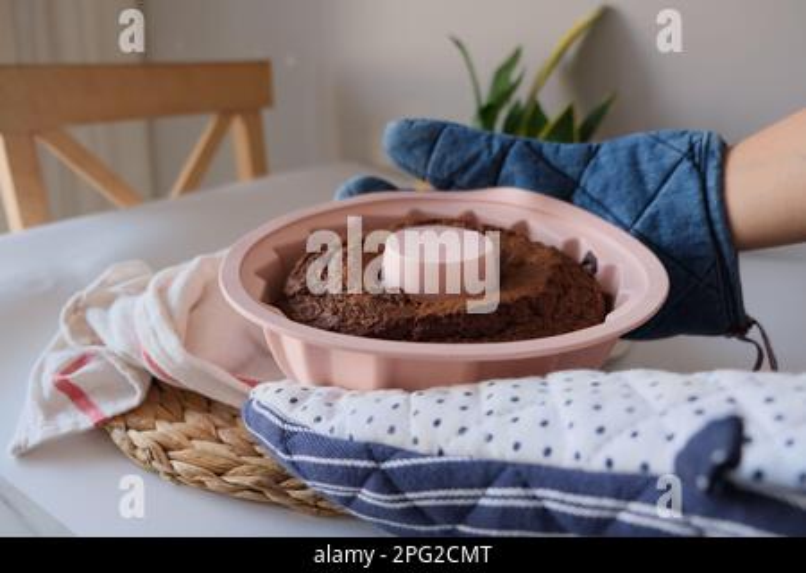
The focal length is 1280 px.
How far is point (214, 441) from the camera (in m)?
0.711
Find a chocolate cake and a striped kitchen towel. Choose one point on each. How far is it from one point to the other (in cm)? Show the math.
Chocolate cake: at (425, 317), depth ≈ 68.1 cm
Striped kitchen towel: at (140, 350), depth ≈ 75.9 cm
Gap in the image plane ≈ 16.9 cm
Depth gap = 75.9 - 68.1 = 7.8 cm
Total distance = sqrt(gap in the image plane^2 + depth gap^2) = sqrt(16.9^2 + 7.8^2) = 18.6 cm
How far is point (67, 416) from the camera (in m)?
0.742
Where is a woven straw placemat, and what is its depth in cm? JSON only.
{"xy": [206, 450], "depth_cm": 70.0}
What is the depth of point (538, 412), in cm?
61.6
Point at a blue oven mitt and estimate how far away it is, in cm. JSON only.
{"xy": [613, 192], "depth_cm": 80.3}
